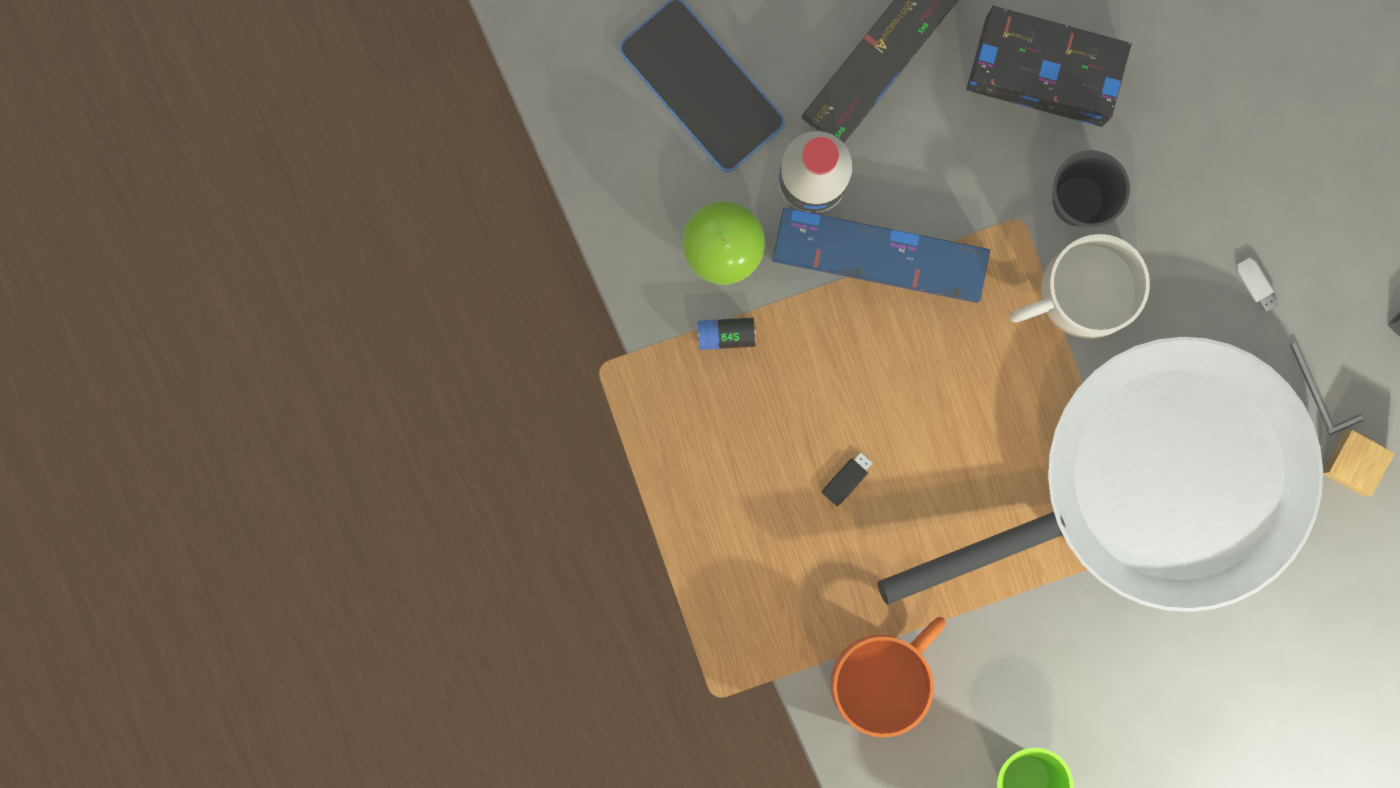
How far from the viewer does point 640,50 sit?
3244mm

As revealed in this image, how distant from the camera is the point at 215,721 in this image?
4.020m

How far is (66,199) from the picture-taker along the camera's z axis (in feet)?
13.264

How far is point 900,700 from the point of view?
322.5cm

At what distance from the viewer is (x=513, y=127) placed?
4047mm

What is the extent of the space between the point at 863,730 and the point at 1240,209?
0.574 meters

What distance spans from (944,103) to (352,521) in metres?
1.061

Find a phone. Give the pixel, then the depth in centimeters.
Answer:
(701, 85), 324.2 centimeters

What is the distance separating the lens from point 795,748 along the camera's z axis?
4.020 m

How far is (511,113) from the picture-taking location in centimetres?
404.7

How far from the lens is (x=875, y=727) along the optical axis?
322.4 centimetres

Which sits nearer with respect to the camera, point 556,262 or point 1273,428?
point 1273,428

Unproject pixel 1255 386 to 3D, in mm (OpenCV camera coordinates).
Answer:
(489, -7, 3221)

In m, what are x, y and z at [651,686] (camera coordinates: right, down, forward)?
(-0.053, 0.322, 4.023)

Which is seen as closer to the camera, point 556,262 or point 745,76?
point 745,76

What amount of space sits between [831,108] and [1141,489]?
434 millimetres

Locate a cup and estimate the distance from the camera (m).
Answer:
(1090, 189), 3.243 m

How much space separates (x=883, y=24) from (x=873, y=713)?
607mm

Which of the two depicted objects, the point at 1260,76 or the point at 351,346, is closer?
the point at 1260,76
